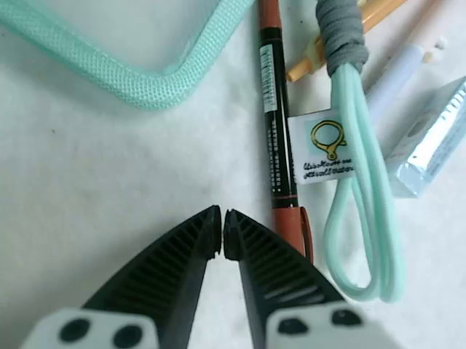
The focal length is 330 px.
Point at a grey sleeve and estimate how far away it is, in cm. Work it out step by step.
Location: (341, 37)
Endpoints: (322, 39), (363, 31)
Apparent size = sqrt((363 - 322)^2 + (39 - 31)^2) = 42 px
Real size ≈ 1.7 cm
Depth = focal length * real size / apparent size = 330 * 1.7 / 42 = 13.4 cm
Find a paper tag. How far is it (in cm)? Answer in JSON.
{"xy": [320, 149], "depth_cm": 15.0}
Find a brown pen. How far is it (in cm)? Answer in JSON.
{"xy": [277, 123], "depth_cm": 15.6}
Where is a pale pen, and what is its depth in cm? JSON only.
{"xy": [397, 73], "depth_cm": 15.5}
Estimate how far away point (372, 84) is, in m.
0.166
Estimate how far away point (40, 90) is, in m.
0.157
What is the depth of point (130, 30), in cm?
16.1
